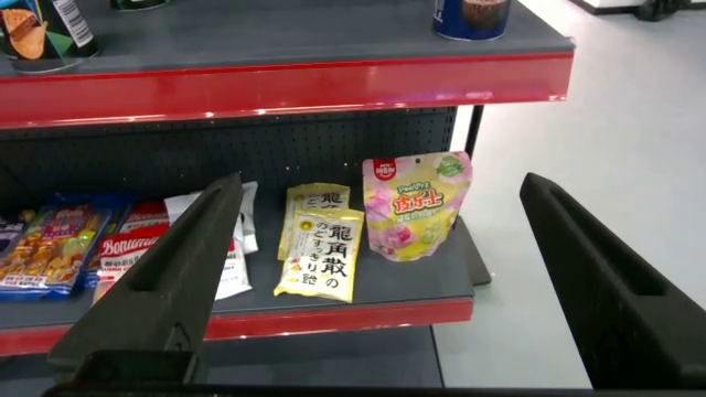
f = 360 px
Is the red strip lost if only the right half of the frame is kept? Yes.
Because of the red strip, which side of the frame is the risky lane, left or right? Left.
